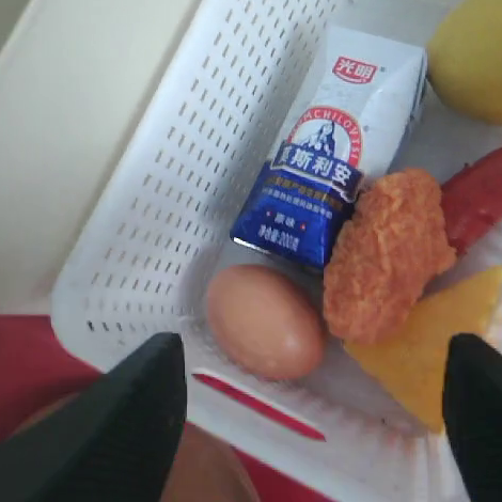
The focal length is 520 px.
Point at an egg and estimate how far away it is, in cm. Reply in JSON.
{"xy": [266, 325], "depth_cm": 20.9}
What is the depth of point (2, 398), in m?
0.266
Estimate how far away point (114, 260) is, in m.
0.193
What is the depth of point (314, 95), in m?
0.213
